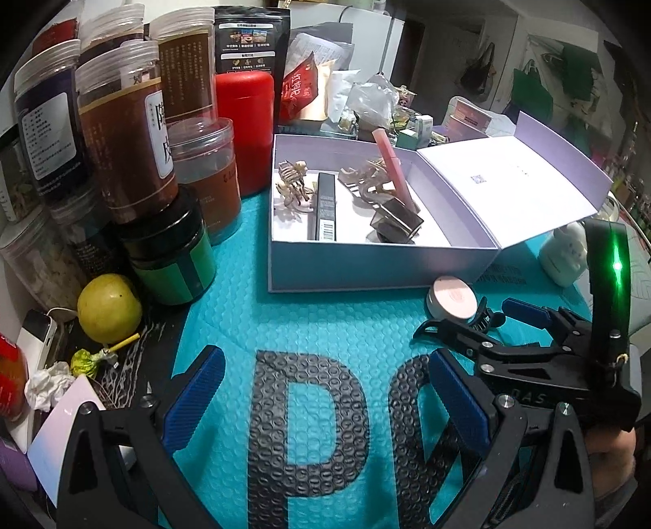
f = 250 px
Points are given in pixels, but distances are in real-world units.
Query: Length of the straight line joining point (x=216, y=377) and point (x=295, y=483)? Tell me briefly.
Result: Around 8.8 centimeters, point to point.
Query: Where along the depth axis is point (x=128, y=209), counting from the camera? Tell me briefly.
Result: It's roughly 12.3 centimeters from the lens.
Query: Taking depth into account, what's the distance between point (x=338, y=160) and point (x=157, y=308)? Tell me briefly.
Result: It's about 30.5 centimeters.
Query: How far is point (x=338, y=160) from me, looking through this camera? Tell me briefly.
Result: Depth: 34.2 centimeters.
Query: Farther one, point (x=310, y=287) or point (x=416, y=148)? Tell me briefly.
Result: That's point (x=416, y=148).
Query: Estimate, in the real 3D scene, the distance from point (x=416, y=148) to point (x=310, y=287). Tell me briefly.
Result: It comes to 39.0 centimeters.
